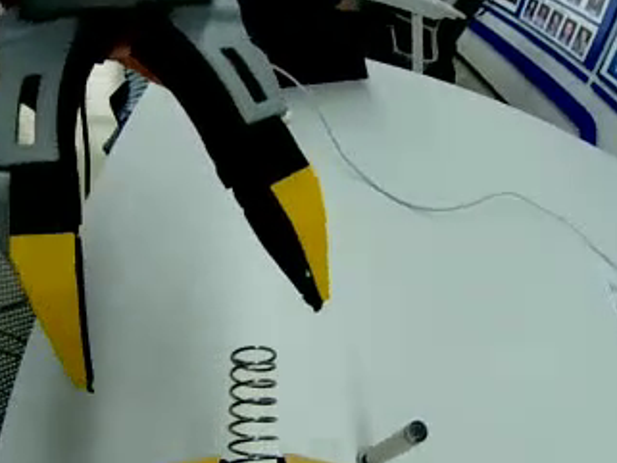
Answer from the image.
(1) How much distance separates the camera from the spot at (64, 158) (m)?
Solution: 0.106 m
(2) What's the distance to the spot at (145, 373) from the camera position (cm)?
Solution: 21.3 cm
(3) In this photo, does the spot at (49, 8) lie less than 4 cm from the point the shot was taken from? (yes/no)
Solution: no
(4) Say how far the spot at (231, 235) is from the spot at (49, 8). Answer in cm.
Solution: 22.5 cm
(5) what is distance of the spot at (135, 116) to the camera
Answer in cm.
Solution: 40.2 cm
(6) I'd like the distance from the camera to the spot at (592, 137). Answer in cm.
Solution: 224.8 cm
